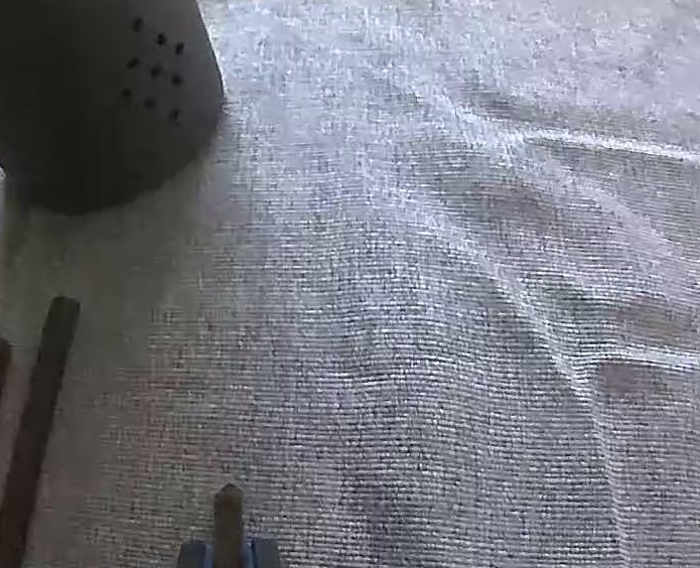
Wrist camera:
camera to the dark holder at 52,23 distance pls ~12 centimetres
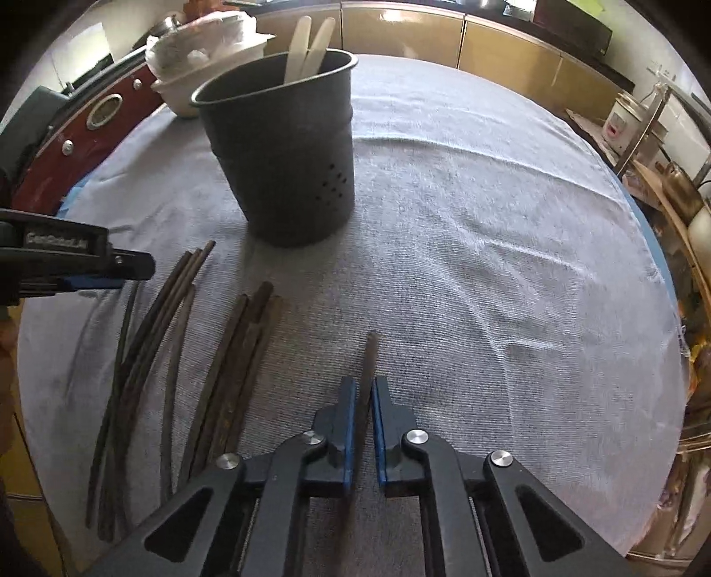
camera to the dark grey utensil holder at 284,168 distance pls ~11 centimetres
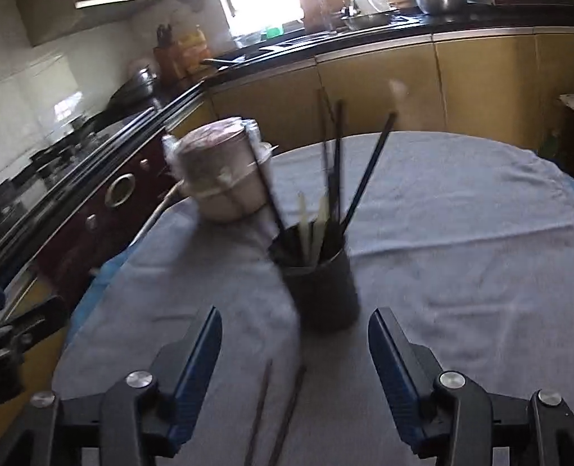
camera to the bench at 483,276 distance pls ~35 centimetres
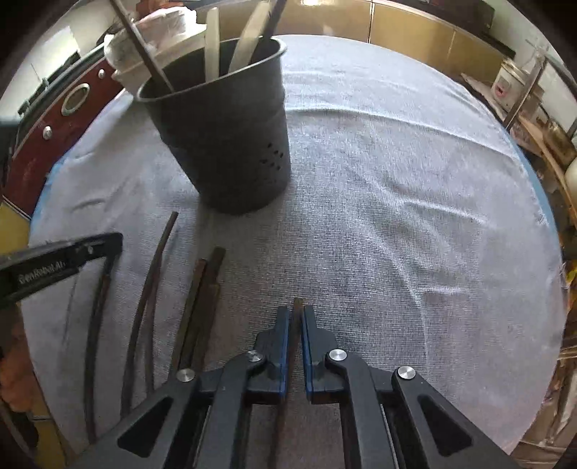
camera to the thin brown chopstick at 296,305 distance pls ~13 centimetres
